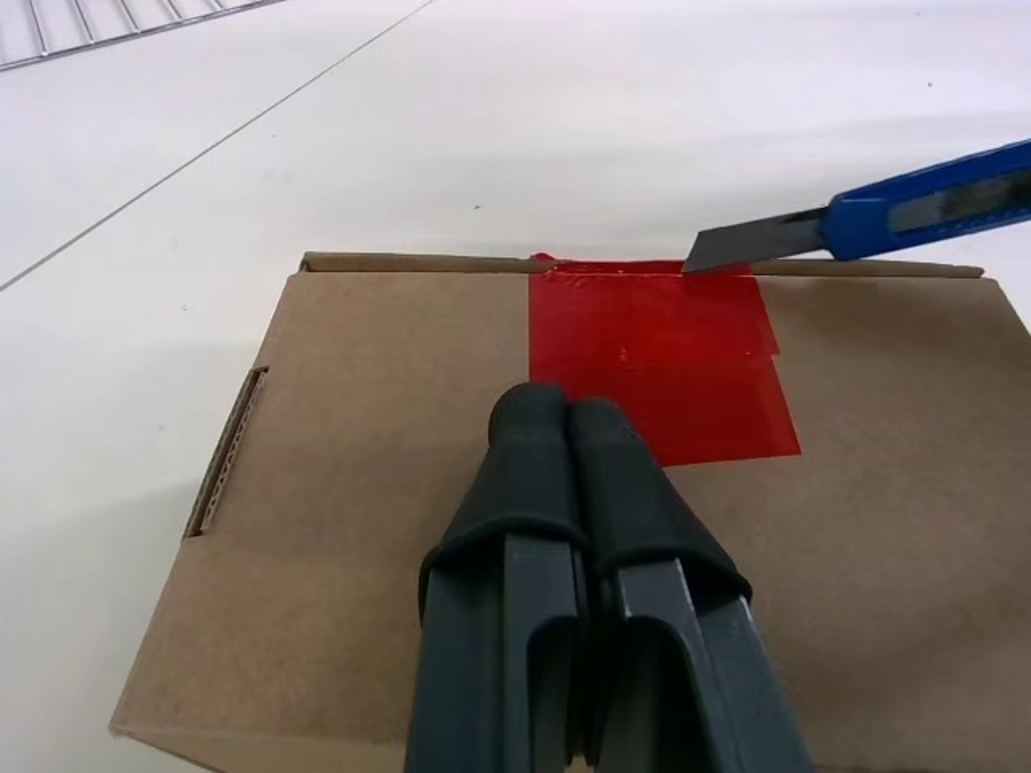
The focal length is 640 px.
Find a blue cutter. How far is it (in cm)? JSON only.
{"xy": [978, 192], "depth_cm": 12.1}
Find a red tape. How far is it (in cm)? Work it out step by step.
Position in the image: (656, 338)
Edge pixels: (530, 365), (772, 361)
Size in the image = √((772 - 530)² + (365 - 361)²) = 242 px
Real size ≈ 4.8 cm
Depth = focal length × real size / size in the image = 640 × 4.8 / 242 = 12.7 cm
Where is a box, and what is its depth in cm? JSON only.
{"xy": [854, 395], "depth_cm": 11.8}
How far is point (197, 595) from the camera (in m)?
0.094
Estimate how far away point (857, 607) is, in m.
0.091
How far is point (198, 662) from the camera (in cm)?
8.6
